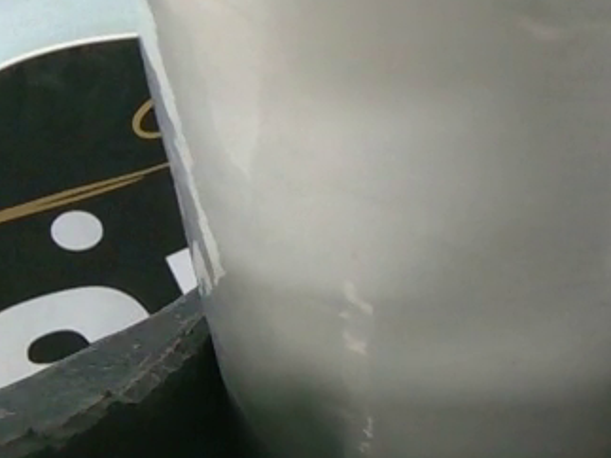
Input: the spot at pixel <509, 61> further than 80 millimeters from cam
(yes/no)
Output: No
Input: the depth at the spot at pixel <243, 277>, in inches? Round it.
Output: 3 inches
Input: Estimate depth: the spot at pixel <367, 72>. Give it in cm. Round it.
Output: 6 centimeters
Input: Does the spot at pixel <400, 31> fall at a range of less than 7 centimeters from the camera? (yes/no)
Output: Yes
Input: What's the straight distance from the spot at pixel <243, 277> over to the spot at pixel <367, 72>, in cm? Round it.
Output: 3 centimeters
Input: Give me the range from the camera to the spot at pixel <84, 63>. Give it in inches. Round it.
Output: 17 inches
